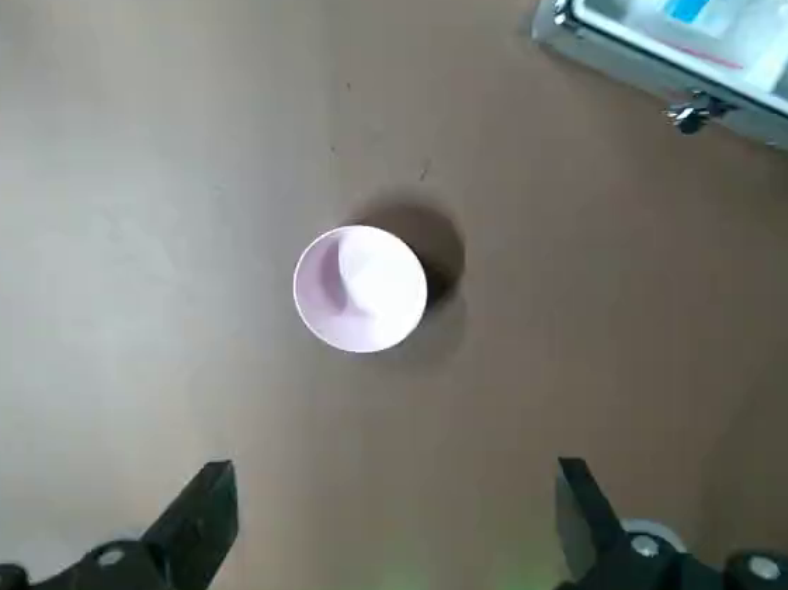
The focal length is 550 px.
Q1. Measure the sideways offset of the pink bowl near column 361, row 287 from the jaws. No need to be exact. Write numbers in words.
A1. left six centimetres

Q2. I need the approach-axis distance from the fingertips to the pink bowl near column 361, row 287. No need to be exact. Write numbers in words.
A2. thirty-seven centimetres

